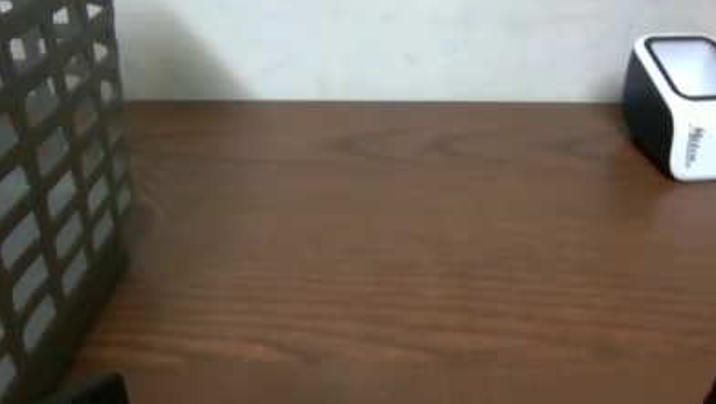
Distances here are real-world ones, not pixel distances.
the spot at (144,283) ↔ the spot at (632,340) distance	296 millimeters
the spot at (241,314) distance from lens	360 millimeters
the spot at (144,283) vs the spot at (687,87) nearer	the spot at (144,283)
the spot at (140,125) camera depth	585 millimeters
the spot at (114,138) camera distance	357 millimeters
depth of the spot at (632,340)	326 millimeters
